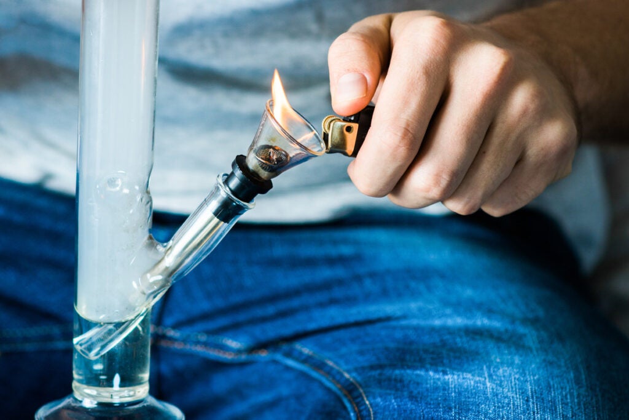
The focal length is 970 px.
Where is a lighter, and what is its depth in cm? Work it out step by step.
Location: (346, 131)
Opposite edges: (325, 146), (373, 113)
Apparent span = sqrt((373 - 325)^2 + (146 - 113)^2) = 58 px
Actual span ≈ 2.2 cm
Depth = focal length * actual span / apparent span = 970 * 2.2 / 58 = 36.8 cm
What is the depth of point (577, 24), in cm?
49.5
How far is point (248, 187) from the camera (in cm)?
35.4
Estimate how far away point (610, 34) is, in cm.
50.4
